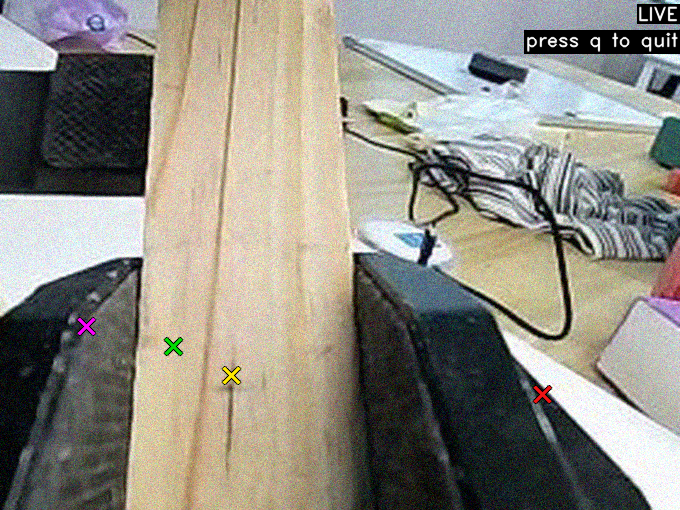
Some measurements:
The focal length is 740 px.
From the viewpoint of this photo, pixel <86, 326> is 7 cm away.
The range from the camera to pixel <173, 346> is 9 cm.
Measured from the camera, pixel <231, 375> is 9 cm away.
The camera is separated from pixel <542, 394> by 7 cm.
